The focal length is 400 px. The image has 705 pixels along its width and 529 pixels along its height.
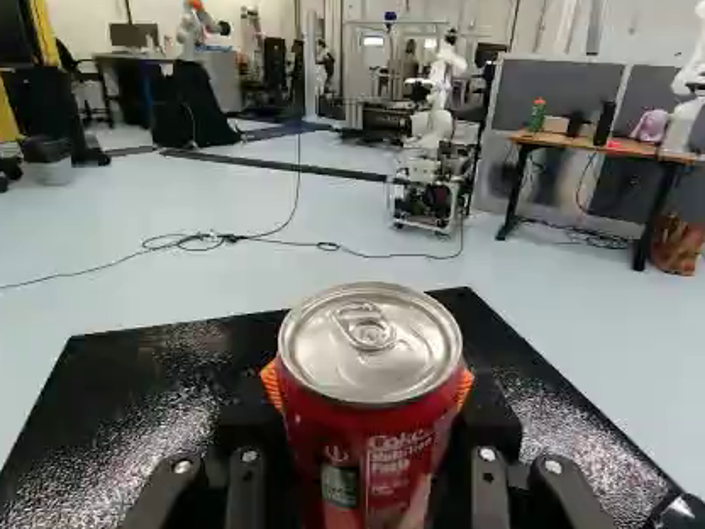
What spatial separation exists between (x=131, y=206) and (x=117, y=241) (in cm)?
74.3

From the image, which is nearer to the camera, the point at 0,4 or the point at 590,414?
the point at 590,414

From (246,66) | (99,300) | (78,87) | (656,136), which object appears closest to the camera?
(99,300)

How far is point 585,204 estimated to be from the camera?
3136 mm

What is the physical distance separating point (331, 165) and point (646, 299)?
3429mm

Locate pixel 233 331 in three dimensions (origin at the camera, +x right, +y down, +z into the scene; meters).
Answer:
(-0.131, 0.075, 0.451)

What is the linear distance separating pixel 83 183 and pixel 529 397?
4.268 meters

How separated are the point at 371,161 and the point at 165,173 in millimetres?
2278

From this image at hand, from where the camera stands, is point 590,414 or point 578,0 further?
point 578,0

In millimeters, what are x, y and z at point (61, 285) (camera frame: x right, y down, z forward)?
(-1453, 113, 2097)

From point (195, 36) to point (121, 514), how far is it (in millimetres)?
5908

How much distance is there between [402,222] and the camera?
3.027 m

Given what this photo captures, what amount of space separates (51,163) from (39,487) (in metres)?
4.099

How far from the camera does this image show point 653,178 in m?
2.842

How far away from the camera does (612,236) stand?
311.0 centimetres

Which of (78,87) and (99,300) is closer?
(99,300)

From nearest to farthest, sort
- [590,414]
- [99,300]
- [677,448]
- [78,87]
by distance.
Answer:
[590,414]
[677,448]
[99,300]
[78,87]

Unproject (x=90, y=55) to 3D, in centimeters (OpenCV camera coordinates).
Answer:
(-364.1, -290.6, 598.0)

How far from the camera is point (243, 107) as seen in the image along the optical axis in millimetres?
7963

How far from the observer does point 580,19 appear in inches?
125.24

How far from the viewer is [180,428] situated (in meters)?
0.333

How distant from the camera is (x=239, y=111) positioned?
7.780m

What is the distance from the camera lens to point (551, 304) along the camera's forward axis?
2.153m
